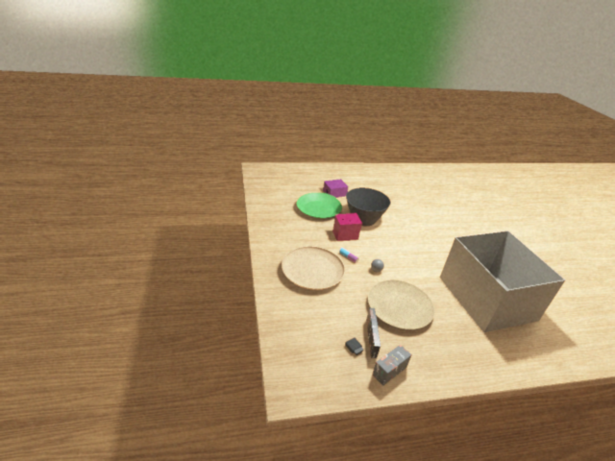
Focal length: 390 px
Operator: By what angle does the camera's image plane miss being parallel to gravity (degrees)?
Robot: 36
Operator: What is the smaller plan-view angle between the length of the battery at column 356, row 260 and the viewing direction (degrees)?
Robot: 50
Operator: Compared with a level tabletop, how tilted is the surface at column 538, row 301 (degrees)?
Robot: 90
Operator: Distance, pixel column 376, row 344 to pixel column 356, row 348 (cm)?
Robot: 5
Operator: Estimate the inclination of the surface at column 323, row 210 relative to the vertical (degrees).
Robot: 90
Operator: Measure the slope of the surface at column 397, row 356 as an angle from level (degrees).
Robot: 1
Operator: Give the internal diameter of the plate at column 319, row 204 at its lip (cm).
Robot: 16
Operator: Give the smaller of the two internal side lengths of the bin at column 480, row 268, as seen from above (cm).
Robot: 18
